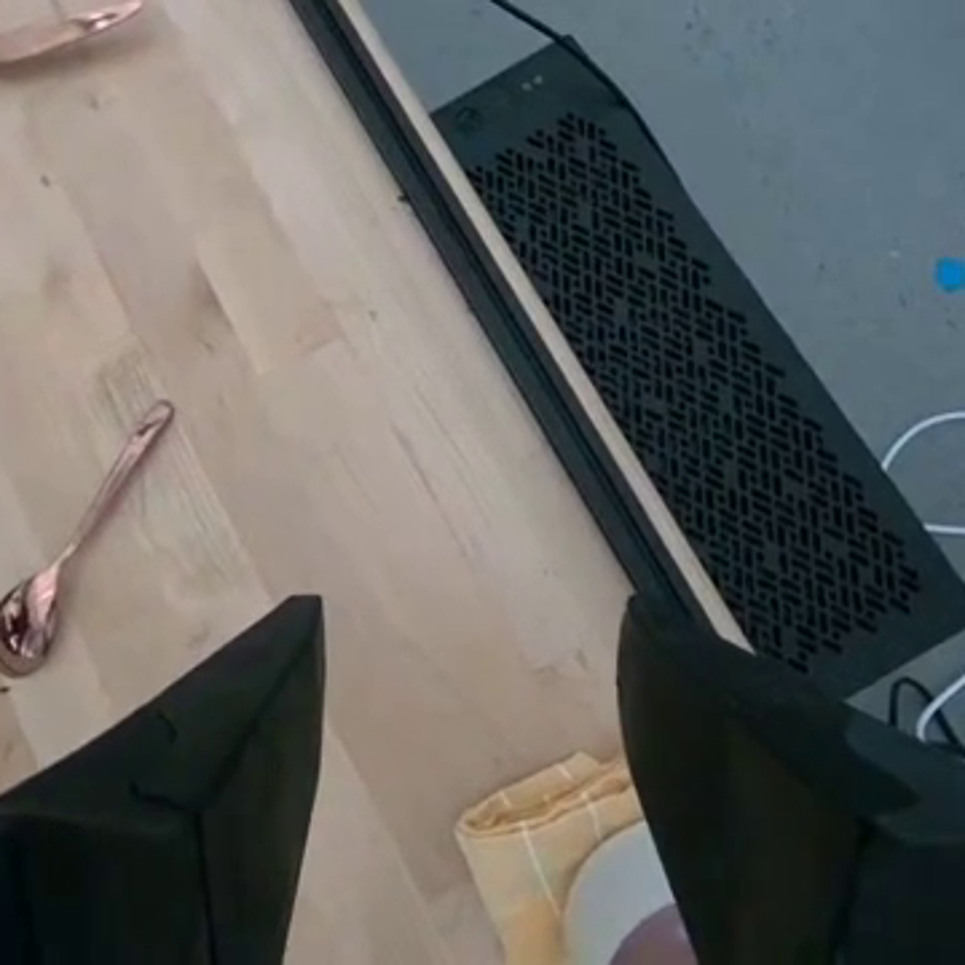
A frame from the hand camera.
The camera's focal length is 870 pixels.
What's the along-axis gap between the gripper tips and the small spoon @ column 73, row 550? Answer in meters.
0.311
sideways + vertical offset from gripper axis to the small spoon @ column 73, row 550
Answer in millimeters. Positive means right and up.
(-170, -132)
